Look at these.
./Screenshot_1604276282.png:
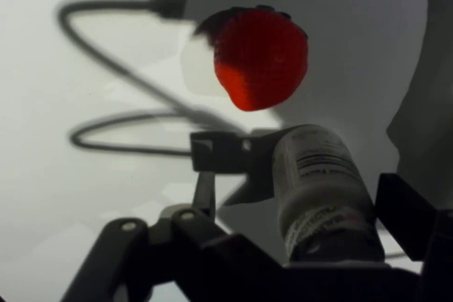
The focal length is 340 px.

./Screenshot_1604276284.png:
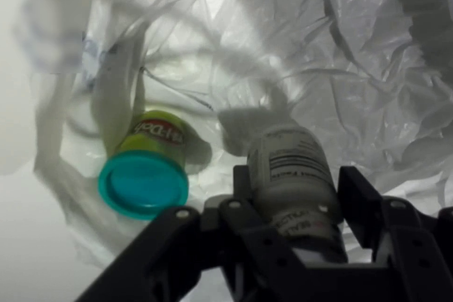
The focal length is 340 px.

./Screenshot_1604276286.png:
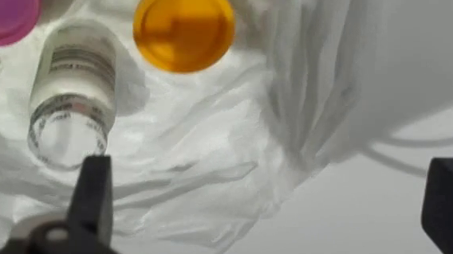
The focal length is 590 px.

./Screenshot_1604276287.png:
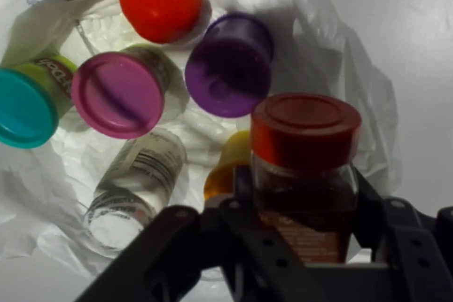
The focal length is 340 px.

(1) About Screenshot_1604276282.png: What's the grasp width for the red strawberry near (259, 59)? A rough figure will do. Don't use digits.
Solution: Four centimetres
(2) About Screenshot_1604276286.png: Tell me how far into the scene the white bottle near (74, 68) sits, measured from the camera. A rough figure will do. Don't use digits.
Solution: Thirty centimetres
